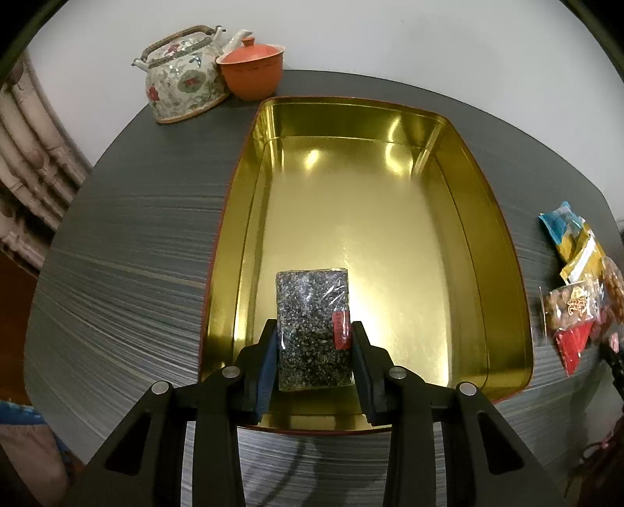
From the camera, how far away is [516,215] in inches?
7.64

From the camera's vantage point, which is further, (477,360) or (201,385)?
(477,360)

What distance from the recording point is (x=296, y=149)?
0.210 meters

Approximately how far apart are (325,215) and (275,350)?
4.31 inches

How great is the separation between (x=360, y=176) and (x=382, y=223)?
5.0cm

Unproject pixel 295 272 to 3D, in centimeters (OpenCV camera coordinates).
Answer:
(-0.9, 0.4, 12.1)

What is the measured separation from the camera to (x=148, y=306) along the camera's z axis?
0.494 ft

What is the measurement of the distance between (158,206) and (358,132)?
0.678ft

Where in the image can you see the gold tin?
[503,250]

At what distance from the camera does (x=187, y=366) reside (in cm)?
13.4

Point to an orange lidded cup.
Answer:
[251, 71]

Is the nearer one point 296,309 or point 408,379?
point 408,379

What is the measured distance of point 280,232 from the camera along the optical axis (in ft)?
0.569

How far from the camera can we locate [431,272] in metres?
0.163

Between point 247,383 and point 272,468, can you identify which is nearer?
point 247,383

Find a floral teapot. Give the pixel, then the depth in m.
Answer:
(181, 85), 0.206 m

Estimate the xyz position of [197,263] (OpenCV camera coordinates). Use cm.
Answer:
(-8.6, -0.1, 16.6)

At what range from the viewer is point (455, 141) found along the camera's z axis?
0.555 ft

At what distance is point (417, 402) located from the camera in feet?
0.199

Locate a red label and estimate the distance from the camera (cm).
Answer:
(341, 330), 11.1 cm

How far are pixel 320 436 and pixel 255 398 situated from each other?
8.2 centimetres
